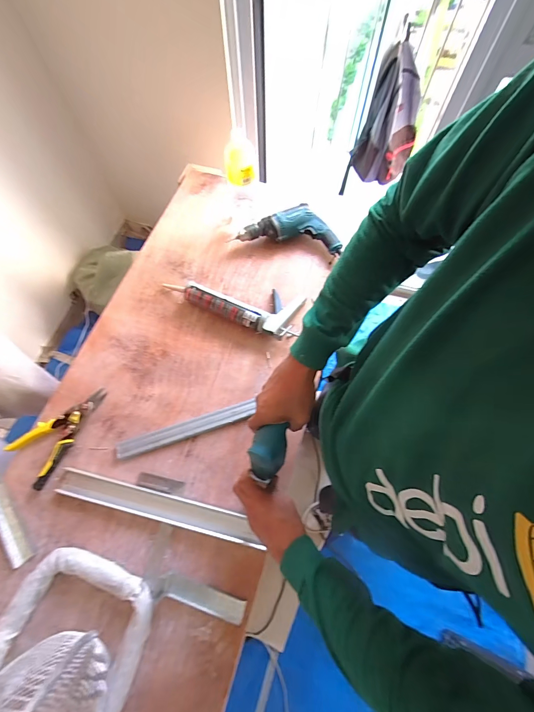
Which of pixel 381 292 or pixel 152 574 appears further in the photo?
pixel 152 574

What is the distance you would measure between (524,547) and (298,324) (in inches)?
26.08

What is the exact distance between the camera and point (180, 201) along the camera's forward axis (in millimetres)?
1016

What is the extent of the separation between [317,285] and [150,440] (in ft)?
1.888

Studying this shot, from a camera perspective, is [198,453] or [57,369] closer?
[198,453]

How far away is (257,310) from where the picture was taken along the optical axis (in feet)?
2.675

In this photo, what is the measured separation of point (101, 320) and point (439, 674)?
900 mm

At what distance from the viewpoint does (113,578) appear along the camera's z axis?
1.996 ft

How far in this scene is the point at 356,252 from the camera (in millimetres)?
402

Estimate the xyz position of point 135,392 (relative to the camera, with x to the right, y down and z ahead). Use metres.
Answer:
(-0.318, 0.088, 0.777)

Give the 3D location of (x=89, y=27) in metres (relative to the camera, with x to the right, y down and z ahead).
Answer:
(-0.548, -1.014, 0.990)

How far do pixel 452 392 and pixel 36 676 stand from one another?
0.513 metres

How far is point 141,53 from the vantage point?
104.0 centimetres

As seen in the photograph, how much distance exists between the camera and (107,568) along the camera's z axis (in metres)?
0.618

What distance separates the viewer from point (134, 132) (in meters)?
1.365

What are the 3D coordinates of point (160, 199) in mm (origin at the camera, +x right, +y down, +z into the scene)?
(-564, -833, 1705)

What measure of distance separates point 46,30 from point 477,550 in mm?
1670

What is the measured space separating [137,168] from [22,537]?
1.545 meters

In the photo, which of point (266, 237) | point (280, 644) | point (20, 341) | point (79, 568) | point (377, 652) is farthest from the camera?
point (20, 341)

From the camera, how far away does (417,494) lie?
31.2 centimetres

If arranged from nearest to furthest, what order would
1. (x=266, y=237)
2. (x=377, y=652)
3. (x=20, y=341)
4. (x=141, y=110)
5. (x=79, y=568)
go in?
1. (x=377, y=652)
2. (x=79, y=568)
3. (x=266, y=237)
4. (x=141, y=110)
5. (x=20, y=341)

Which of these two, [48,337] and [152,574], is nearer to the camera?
[152,574]

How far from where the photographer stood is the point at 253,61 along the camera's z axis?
1.058 metres
